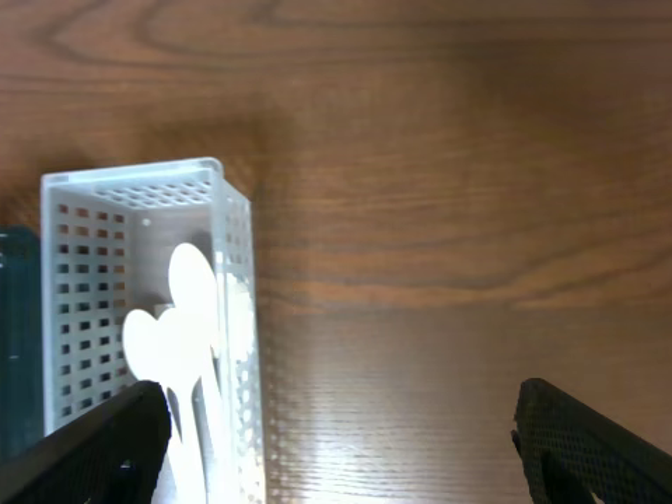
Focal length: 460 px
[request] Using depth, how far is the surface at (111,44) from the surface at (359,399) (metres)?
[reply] About 0.365 m, straight-line.
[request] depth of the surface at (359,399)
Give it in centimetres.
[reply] Approximately 34.6 cm.
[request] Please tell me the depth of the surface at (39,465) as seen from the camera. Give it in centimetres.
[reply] I'd say 6.1 cm.
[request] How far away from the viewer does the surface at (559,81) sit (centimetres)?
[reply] 33.6 cm.
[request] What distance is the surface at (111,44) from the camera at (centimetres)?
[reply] Around 39.0 cm.
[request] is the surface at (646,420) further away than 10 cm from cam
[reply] yep
